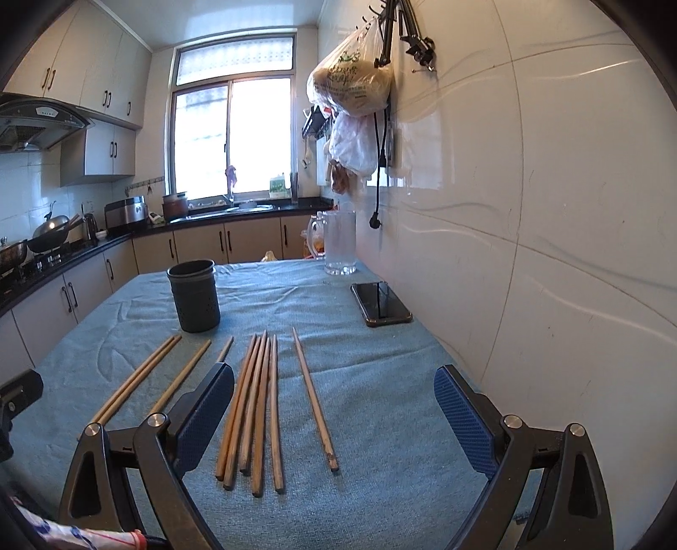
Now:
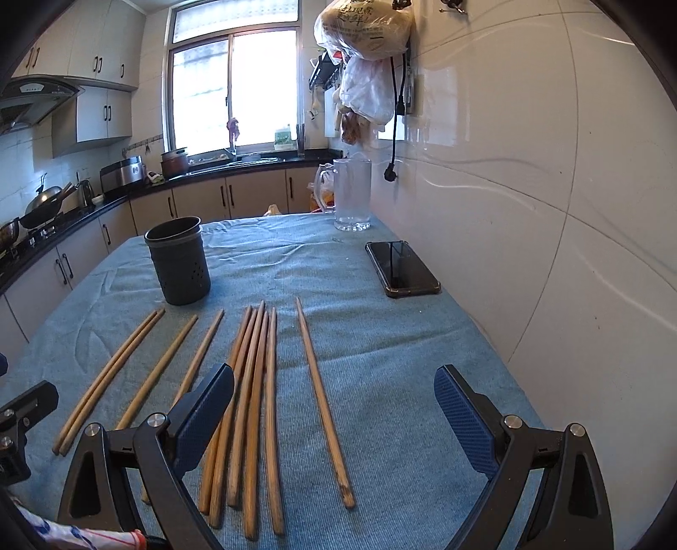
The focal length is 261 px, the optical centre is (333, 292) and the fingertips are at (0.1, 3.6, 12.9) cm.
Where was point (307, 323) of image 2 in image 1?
[301, 346]
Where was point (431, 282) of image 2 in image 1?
[404, 313]
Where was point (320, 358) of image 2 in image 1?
[312, 370]
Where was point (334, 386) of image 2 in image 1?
[323, 388]
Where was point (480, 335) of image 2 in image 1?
[444, 352]
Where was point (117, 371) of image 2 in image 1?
[141, 381]
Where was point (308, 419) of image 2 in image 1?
[302, 411]
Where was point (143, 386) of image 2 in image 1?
[166, 391]
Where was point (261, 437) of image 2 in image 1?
[266, 423]
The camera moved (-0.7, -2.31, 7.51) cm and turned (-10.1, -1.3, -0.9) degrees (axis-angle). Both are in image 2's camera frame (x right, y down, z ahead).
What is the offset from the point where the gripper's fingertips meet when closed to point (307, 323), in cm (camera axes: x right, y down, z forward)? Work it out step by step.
In image 1: (301, 346)
Lens distortion: small
Corrected for the turn = (301, 346) rotated by (10.1, 1.3, 0.9) degrees = (307, 299)
Shift in y = 299 - 323 = -24 px
Pixels from centre = 299 - 292 = 7 px
Depth = (focal length * move down - pixels from centre * move ahead) / shift = (261 * (-2.31) - 7 * 7.51) / (-24) = (-602.91 - 52.57) / (-24) = -655.48 / (-24) = 27.3 cm
Right of the camera = (x - centre x) * depth / focal length = (307 - 333) * 27.3 / 261 = -2.7 cm
Down from the camera = (y - centre y) * depth / focal length = (323 - 292) * 27.3 / 261 = 3.2 cm
Offset = (right, down, depth) - fingertips = (-2.7, 3.2, 27.3) - (0.1, 3.6, 12.9) = (-2.8, -0.4, 14.4) cm
Between the fingers? no
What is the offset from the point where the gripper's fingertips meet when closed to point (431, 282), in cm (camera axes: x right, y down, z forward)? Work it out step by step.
In image 1: (404, 313)
Lens distortion: too large to triangulate
Depth by eye ~ 33.8 cm
Right of the camera ~ 13.4 cm
Down from the camera ~ -1.4 cm
Offset = (right, down, depth) - fingertips = (13.4, -1.4, 33.8) - (0.1, 3.6, 12.9) = (13.3, -5.0, 20.9) cm
Between the fingers? no
